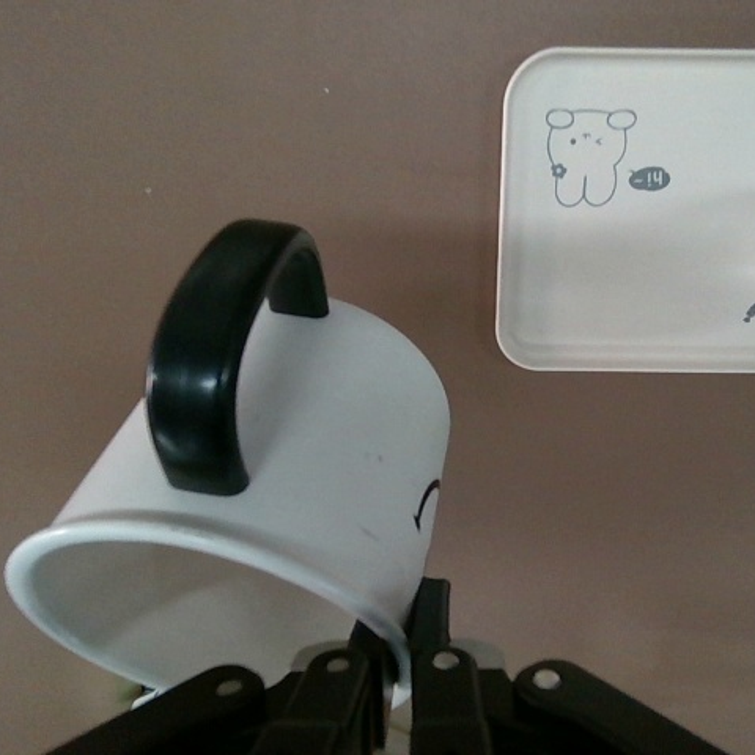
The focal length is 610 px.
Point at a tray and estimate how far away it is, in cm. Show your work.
Location: (659, 169)
Opposite edges: (719, 370), (721, 51)
Size in the image = √((721 − 719)² + (370 − 51)²) = 319 px
Actual size ≈ 22.2 cm
Depth = focal length × actual size ÷ size in the image = 610 × 22.2 ÷ 319 = 42.5 cm
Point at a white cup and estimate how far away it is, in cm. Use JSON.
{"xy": [250, 518], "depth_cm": 12.1}
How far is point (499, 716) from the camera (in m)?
0.108
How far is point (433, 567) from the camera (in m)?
0.562
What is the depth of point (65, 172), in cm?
42.1
